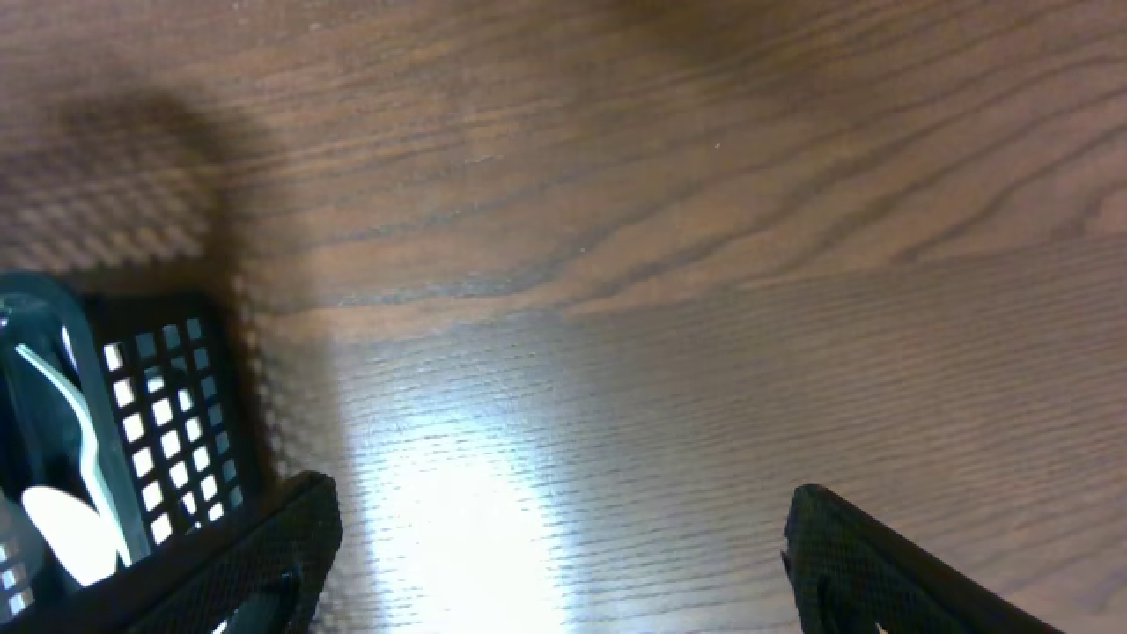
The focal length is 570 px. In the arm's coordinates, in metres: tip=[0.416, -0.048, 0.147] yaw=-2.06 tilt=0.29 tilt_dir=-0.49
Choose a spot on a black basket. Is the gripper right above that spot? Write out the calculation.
Black basket: pixel (147, 354)
Where the gripper would land: (559, 346)
Gap right in the image ≈ -0.143 m
Gap up in the image ≈ 0.007 m
Image right, in the arm's axes = (cos(yaw), sin(yaw)) = (cos(-2.06), sin(-2.06)) = (-0.470, -0.883)
Image up, in the arm's axes = (-sin(yaw), cos(yaw)) = (0.883, -0.470)
Move = gap right × image right + gap up × image up = -0.143 × (-0.470, -0.883) + 0.007 × (0.883, -0.470) = (0.073, 0.123) m
Target = tip + move = (0.416, -0.048) + (0.073, 0.123) = (0.489, 0.075) m
Distance to move = √(0.073² + 0.123²) = 0.143 m
Lined up (within 0.02 m)? 0.143 ≥ 0.02, so no
